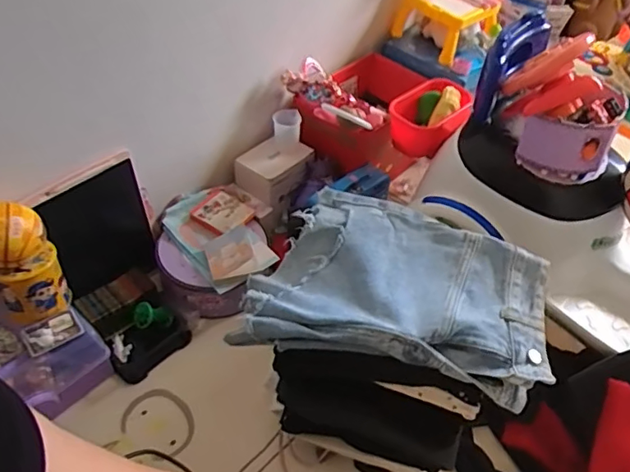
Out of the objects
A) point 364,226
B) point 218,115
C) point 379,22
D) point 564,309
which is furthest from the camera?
point 379,22

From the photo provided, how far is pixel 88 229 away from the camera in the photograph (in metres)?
1.135

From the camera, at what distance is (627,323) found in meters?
0.877

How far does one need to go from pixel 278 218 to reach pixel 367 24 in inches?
18.86

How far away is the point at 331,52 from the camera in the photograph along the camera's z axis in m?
1.149

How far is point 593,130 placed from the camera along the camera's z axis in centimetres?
73.8

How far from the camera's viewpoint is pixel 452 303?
2.038 ft

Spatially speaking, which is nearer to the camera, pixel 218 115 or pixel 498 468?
pixel 498 468

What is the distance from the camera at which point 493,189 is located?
36.35 inches

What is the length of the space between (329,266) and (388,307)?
0.102m

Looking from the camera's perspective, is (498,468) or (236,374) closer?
(498,468)

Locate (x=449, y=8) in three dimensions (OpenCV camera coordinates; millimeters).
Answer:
(308, -519, 1217)

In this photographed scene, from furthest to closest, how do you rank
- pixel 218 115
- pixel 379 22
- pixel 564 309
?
pixel 379 22, pixel 218 115, pixel 564 309

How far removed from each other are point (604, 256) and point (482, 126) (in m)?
0.299

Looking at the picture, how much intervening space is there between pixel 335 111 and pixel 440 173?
22.5 cm

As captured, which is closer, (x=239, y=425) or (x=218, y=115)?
(x=239, y=425)

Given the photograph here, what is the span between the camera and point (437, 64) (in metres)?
1.240

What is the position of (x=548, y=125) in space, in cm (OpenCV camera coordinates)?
(33.9, -16.1, 76.1)

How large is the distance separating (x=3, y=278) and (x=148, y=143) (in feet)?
1.001

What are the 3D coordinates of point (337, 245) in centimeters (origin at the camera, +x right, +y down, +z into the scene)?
(3.0, 1.3, 68.1)

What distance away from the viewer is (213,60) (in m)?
0.915

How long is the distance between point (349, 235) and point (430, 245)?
0.109 meters

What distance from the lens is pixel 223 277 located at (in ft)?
3.067
